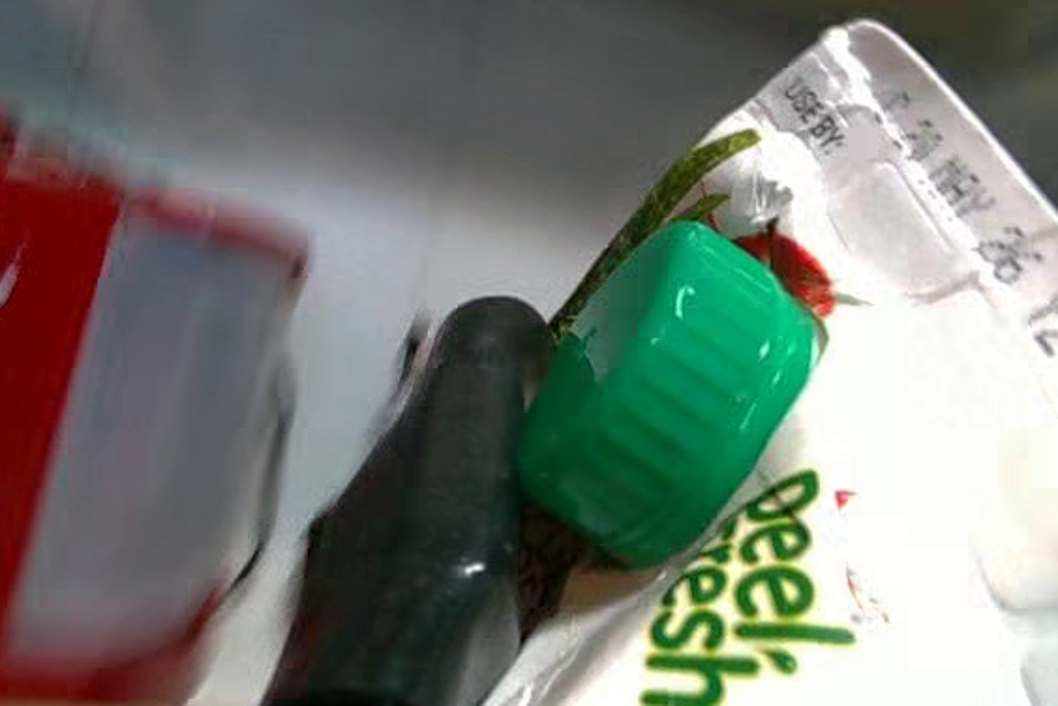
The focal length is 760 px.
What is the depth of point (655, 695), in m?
0.057
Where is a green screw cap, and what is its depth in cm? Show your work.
Pixel: (670, 393)
Endpoints: (570, 524), (757, 263)
Size in pixels = √((757 − 570)² + (524 − 263)²) = 321 px
Real size ≈ 2.8 cm
Distance from the camera = focal length × real size ÷ size in pixels = 760 × 2.8 ÷ 321 = 6.6 cm
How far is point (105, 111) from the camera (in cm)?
54.8
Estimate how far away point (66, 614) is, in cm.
34.1
